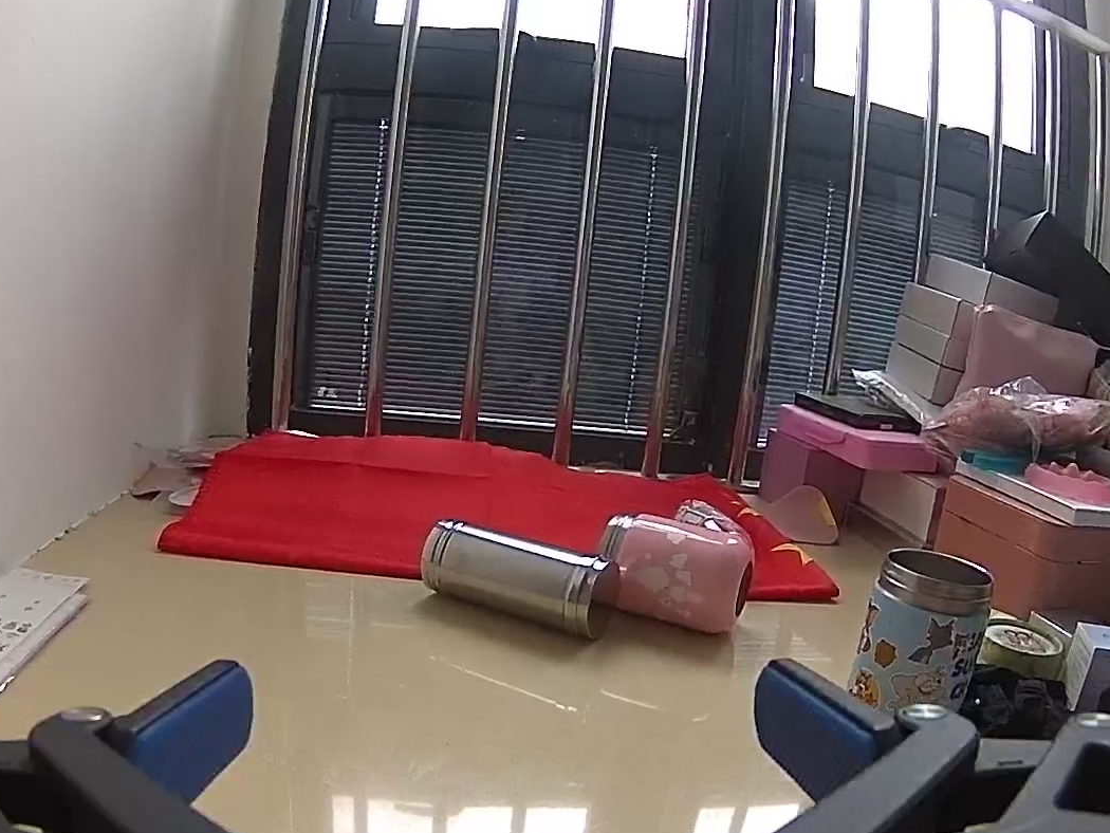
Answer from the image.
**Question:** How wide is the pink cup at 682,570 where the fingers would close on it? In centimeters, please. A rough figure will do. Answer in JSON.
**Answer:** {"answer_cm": 8}

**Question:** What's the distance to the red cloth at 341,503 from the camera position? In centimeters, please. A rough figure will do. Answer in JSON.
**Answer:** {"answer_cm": 80}

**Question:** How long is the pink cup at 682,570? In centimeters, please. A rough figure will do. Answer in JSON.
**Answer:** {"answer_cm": 12}

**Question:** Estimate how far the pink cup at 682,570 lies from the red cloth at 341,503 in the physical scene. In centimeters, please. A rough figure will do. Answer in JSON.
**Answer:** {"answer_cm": 37}

